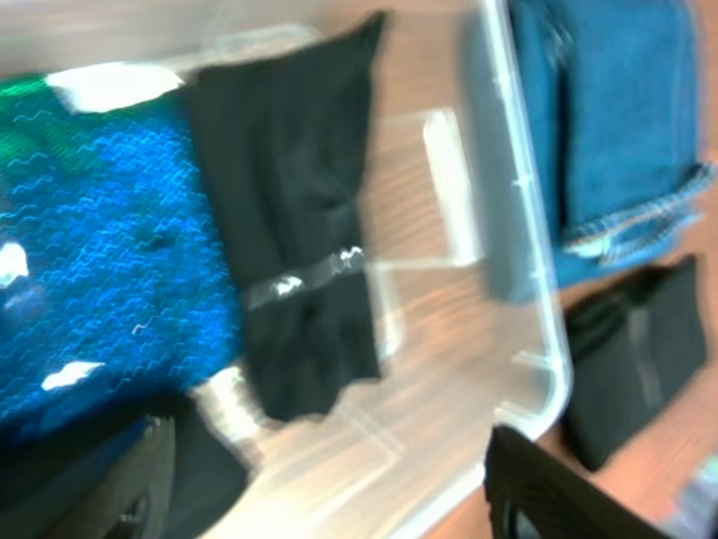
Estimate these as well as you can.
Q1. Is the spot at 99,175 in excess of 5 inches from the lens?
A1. Yes.

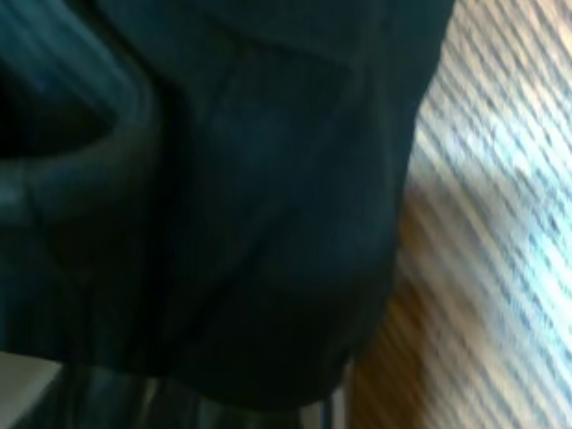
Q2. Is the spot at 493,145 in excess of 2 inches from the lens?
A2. Yes.

